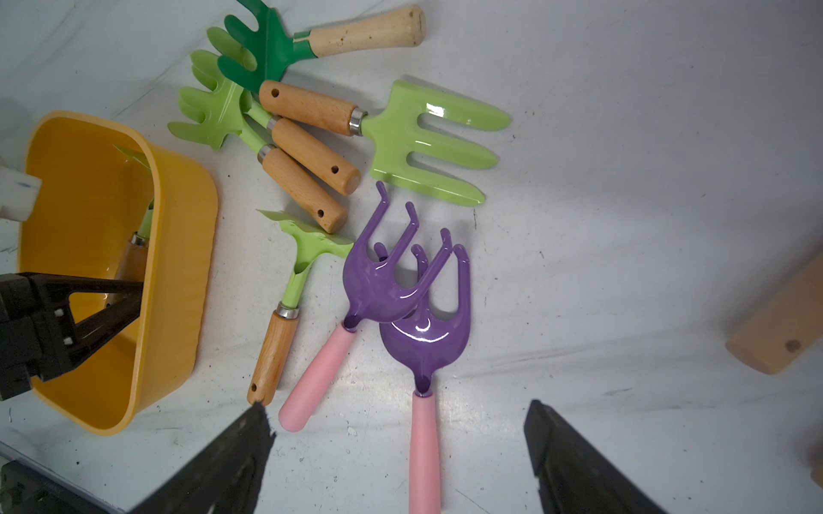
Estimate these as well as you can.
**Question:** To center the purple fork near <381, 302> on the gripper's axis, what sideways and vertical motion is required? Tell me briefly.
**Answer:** Shift 16 mm left and 39 mm down.

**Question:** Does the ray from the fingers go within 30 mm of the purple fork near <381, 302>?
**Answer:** no

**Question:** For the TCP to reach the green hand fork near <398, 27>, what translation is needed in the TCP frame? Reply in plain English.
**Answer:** 3 mm left, 132 mm up and 182 mm forward in the hand's frame.

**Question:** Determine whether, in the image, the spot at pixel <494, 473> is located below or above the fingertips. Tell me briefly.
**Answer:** The spot at pixel <494, 473> appears below the fingertips in the image.

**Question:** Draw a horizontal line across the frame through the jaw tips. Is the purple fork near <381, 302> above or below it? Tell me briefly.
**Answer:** The purple fork near <381, 302> appears above the jaw tips in the frame.

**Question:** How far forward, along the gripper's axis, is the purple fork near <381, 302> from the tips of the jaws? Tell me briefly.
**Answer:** Looks like 120 mm.

